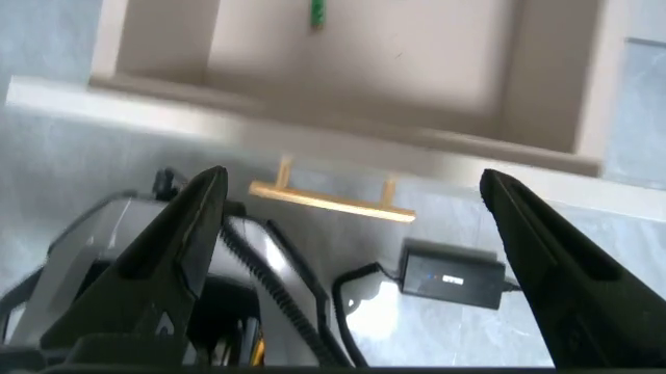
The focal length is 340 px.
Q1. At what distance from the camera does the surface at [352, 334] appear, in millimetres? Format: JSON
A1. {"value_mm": 777}

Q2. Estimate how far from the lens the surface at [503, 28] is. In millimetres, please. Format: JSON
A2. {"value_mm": 369}

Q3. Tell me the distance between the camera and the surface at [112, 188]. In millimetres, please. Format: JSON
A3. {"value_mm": 807}

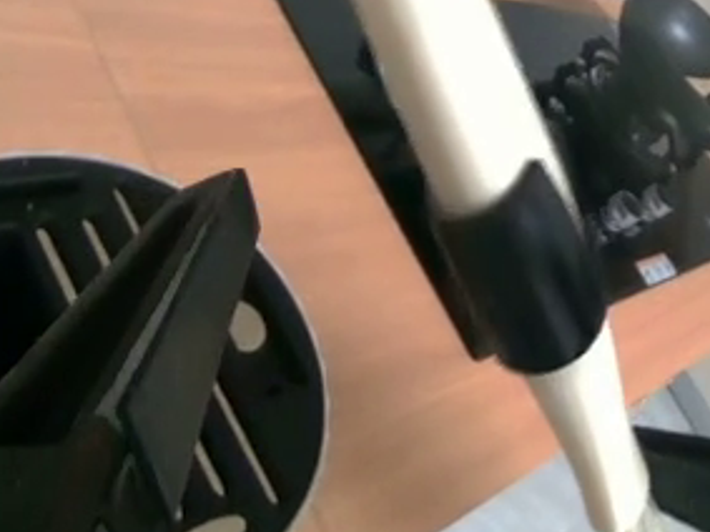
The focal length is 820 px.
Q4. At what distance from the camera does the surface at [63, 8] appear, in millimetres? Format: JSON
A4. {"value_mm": 538}

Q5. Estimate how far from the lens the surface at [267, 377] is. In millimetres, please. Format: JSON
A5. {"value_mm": 262}

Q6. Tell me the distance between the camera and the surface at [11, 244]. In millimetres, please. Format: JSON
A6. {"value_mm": 233}

